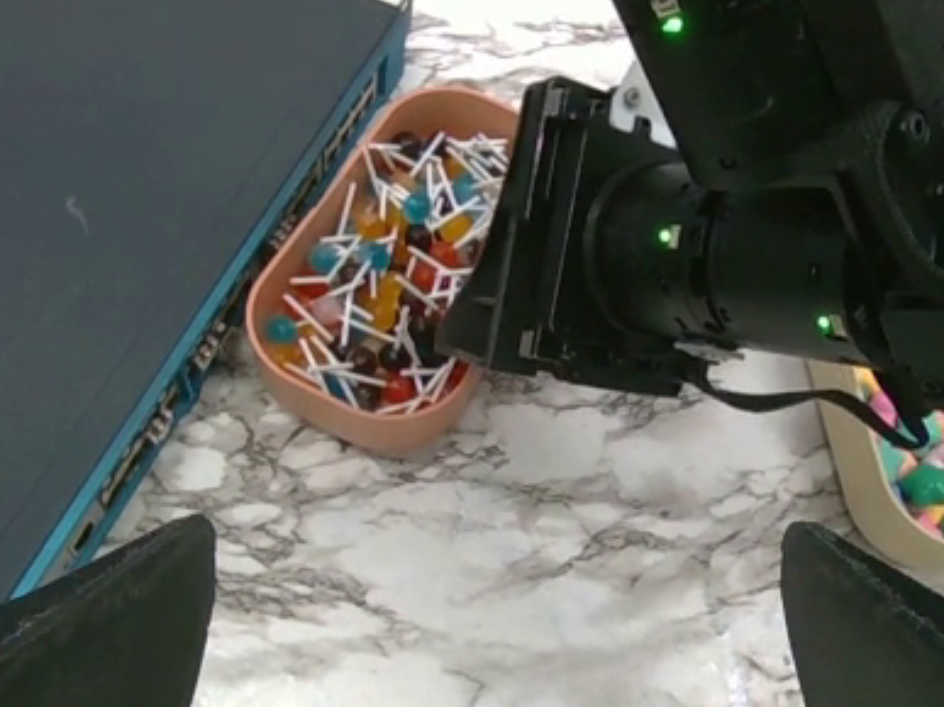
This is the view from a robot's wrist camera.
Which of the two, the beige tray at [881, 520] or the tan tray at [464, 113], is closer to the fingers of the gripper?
The beige tray.

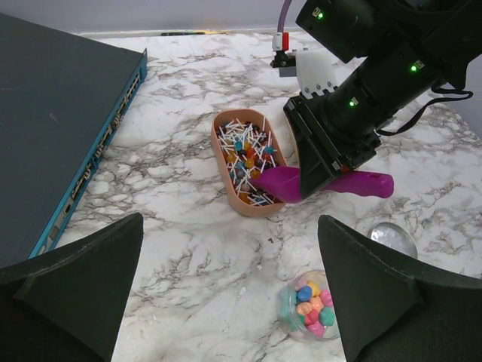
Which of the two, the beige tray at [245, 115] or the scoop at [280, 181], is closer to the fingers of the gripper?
The scoop.

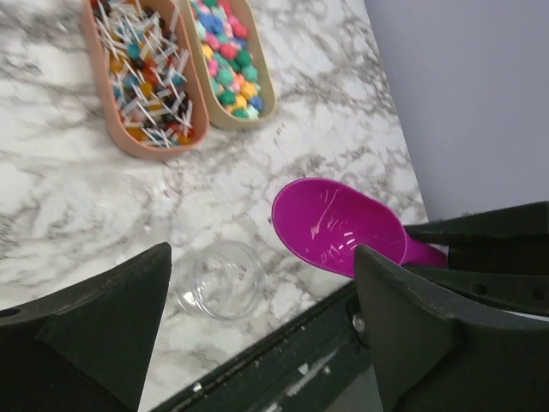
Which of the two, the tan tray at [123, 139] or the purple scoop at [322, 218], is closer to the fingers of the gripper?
The purple scoop.

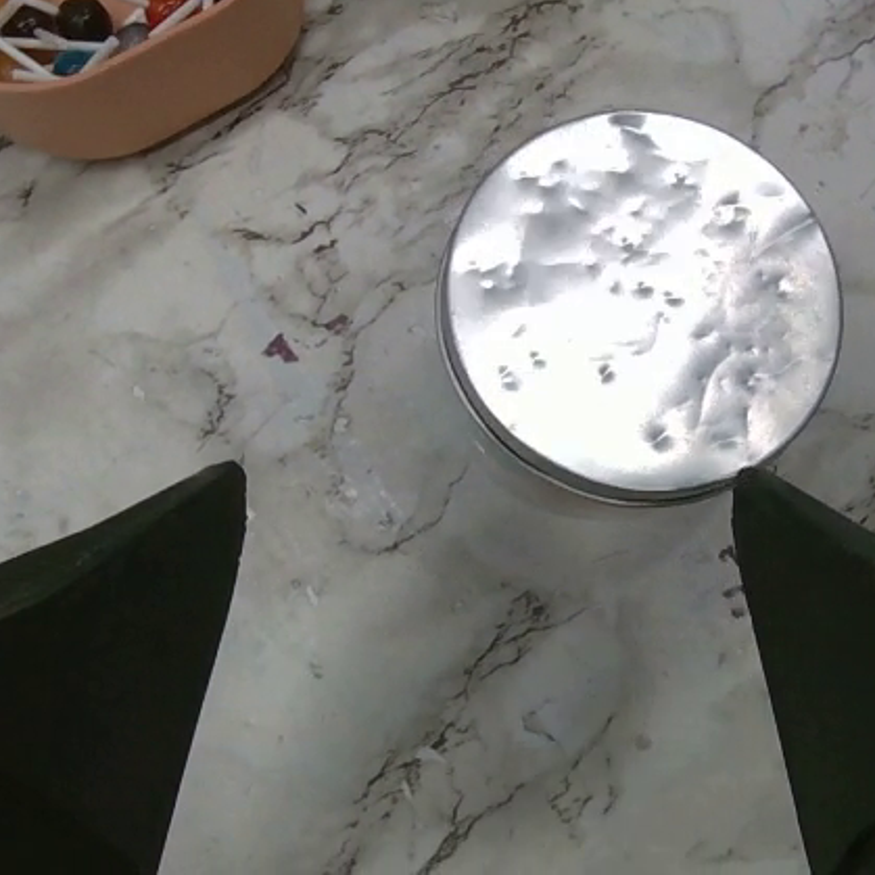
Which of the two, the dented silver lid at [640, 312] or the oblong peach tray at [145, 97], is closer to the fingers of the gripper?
The dented silver lid.

